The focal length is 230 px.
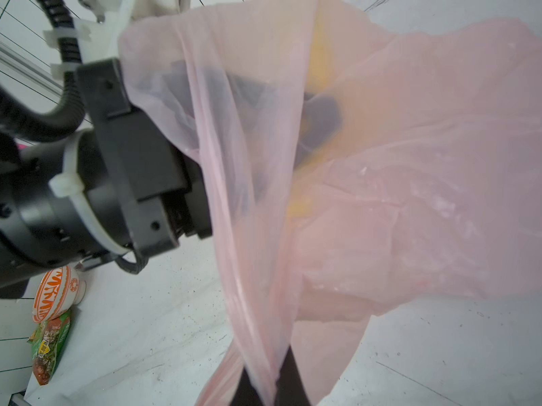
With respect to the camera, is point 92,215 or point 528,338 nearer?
point 92,215

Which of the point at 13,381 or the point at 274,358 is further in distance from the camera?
the point at 13,381

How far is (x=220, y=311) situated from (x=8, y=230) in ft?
0.822

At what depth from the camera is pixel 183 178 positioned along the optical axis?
0.309 ft

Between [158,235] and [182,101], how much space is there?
2.04 inches

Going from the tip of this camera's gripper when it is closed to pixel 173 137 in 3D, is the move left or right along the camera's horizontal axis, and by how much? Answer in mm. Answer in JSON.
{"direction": "left", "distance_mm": 39}

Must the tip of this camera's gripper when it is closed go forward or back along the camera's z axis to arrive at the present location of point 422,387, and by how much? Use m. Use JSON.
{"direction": "forward", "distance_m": 0.089}

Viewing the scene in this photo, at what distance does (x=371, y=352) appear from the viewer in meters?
0.210

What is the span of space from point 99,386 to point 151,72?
505mm

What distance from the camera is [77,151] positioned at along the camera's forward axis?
0.339 feet

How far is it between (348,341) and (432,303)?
0.270 ft

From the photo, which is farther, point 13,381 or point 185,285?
point 13,381

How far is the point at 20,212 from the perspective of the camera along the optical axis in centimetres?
9.8

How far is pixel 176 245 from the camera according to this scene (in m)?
0.095

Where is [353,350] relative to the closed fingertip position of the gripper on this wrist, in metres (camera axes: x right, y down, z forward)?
(0.078, 0.081, 0.122)

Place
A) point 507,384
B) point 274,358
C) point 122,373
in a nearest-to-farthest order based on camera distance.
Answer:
point 274,358 → point 507,384 → point 122,373

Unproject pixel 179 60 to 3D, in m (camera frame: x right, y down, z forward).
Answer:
(-0.039, -0.056, 0.096)

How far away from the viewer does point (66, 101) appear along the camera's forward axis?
0.332ft

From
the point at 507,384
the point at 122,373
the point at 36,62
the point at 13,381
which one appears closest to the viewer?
the point at 507,384

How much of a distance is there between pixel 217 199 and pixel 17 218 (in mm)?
89

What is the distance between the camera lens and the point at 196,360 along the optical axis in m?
0.301

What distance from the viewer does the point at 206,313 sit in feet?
1.046

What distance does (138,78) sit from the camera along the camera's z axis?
91 mm

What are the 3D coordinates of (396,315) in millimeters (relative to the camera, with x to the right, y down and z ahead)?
(115, 97, 209)

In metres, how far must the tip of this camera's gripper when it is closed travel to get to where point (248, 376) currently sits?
0.032

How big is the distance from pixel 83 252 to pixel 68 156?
0.043 meters

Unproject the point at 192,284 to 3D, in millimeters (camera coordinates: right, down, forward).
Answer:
(-121, 117, 351)
